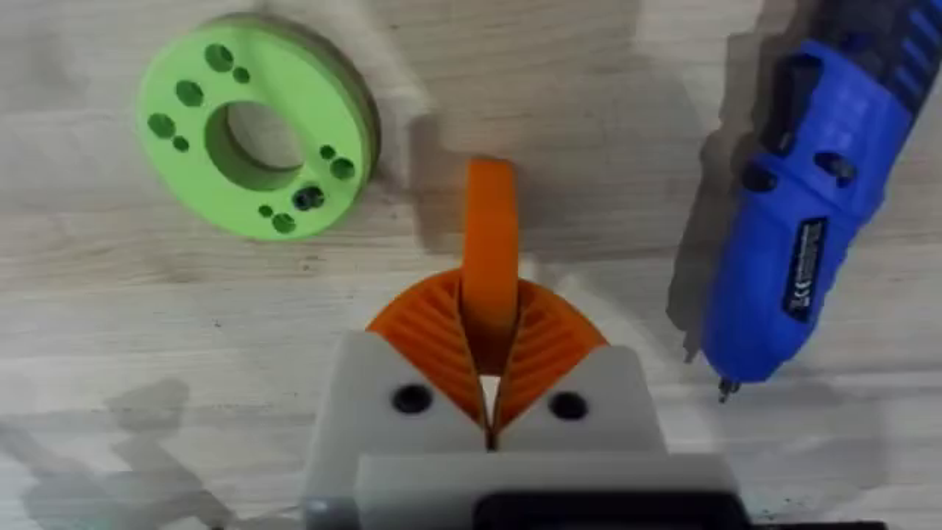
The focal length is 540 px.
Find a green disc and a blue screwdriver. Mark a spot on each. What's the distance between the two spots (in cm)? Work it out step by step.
Green disc: pixel (243, 61), depth ≈ 19.1 cm
Blue screwdriver: pixel (855, 80), depth ≈ 17.9 cm
Difference in the image plane ≈ 20.9 cm
Depth difference = 19.1 − 17.9 = 1.2 cm
Total distance = √(difference in the image plane² + depth difference²) = √(20.9² + 1.2²) = 20.9 cm
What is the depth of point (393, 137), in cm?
22.9
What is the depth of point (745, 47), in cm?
20.7
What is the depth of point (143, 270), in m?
0.268
